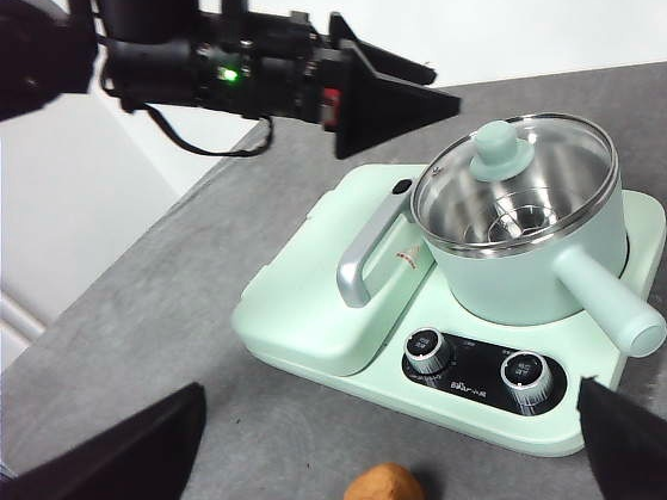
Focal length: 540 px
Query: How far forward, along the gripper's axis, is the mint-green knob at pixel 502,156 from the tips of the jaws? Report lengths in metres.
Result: 0.282
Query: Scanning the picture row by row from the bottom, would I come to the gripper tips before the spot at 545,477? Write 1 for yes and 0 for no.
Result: 0
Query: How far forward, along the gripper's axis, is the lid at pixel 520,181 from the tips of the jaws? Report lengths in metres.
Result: 0.307
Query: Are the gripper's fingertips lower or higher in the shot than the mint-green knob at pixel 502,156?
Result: lower
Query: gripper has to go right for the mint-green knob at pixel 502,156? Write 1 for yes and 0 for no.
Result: 1
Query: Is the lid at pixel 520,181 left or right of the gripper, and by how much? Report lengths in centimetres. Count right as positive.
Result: 10.0
